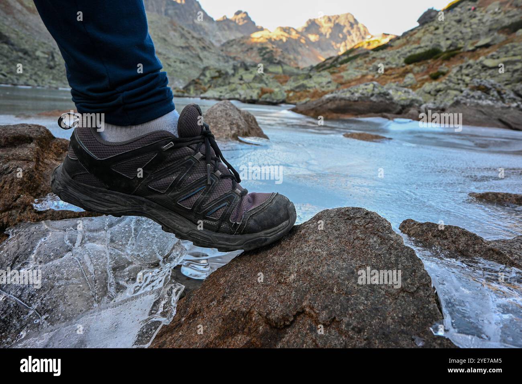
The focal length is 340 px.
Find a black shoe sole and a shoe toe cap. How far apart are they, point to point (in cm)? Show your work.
Black shoe sole: at (161, 215), depth: about 42.0 cm
Shoe toe cap: at (269, 215), depth: about 39.6 cm
Offset in the image plane: about 13.2 cm
Depth offset = 42.0 - 39.6 = 2.4 cm
Total distance = sqrt(offset in the image plane^2 + depth offset^2) = sqrt(13.2^2 + 2.4^2) = 13.4 cm
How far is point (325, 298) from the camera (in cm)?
31.6
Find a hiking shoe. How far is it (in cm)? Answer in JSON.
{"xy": [172, 185], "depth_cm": 40.8}
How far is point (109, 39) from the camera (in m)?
0.354
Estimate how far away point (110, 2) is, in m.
0.346
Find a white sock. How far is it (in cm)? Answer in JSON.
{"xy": [140, 128], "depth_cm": 40.4}
